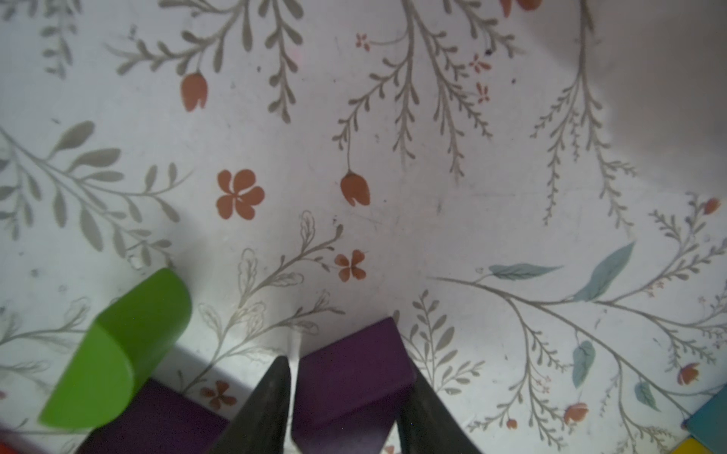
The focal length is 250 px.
<question>How far do you have to raise or lower the gripper, in its own frame, to point straight at the lime-green half-round block near (122, 353)? (Unit: centimeters)</question>
<answer>up: 2.9 centimeters</answer>
<question>With respect to the gripper, is the lime-green half-round block near (122, 353) located on the left or on the right?</question>
<answer>left</answer>
